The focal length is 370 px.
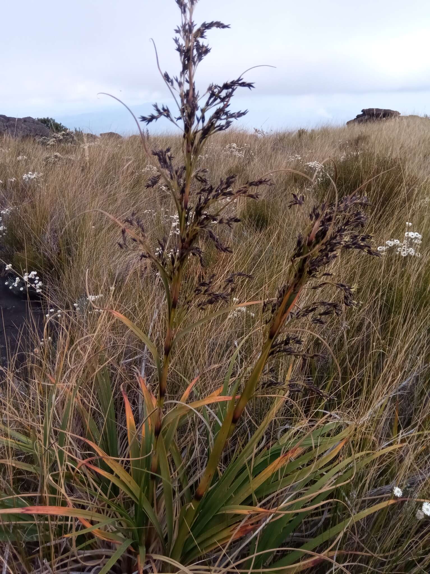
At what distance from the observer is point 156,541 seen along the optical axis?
48.2 inches

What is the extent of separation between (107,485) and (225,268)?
1811 millimetres

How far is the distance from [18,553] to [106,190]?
12.8 ft

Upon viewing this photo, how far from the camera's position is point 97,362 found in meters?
1.57

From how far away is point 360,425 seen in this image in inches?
60.5

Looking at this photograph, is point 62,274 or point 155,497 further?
point 62,274

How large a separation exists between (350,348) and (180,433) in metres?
1.10

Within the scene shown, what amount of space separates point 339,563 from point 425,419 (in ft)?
2.56

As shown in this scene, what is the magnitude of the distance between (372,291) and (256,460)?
5.38ft

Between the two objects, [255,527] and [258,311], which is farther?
[258,311]

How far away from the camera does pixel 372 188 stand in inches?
158

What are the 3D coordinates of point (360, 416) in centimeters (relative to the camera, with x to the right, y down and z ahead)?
(61, 54, 155)

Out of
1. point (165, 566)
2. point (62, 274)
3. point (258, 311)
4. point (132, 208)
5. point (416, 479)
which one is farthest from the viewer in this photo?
point (132, 208)

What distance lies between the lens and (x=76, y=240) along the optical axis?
3502 millimetres

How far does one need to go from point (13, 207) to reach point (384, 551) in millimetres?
4255

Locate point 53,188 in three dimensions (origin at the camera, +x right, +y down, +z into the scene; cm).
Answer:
(-186, -113, 425)

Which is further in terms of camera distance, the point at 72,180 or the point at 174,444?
the point at 72,180

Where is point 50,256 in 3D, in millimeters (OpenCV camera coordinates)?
(-1525, -286, 3406)

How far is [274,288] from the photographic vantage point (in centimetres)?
244

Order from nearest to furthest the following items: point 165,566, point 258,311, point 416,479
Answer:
point 165,566
point 416,479
point 258,311

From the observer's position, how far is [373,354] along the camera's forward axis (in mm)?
2021

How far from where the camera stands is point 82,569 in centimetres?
122

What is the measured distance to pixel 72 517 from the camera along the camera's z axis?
1315mm
